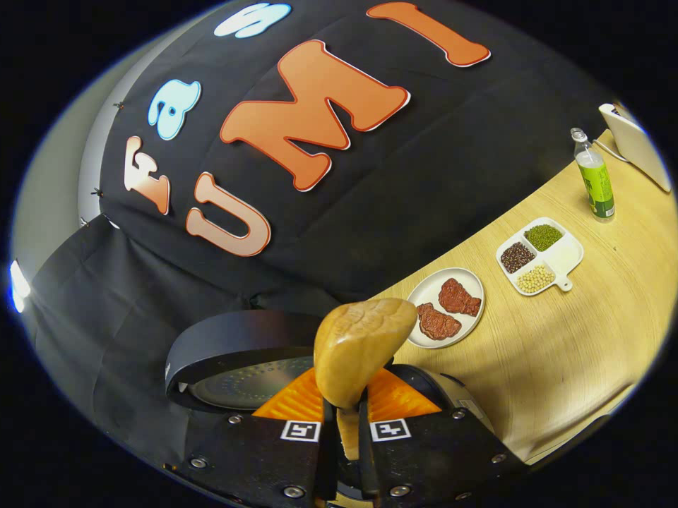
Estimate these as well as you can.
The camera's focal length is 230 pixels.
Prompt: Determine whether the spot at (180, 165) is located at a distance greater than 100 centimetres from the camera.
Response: no

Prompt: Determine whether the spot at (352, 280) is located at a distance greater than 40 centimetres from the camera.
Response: yes

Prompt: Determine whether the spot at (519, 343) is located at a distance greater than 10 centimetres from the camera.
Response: yes

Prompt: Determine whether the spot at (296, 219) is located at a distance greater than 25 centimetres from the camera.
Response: yes

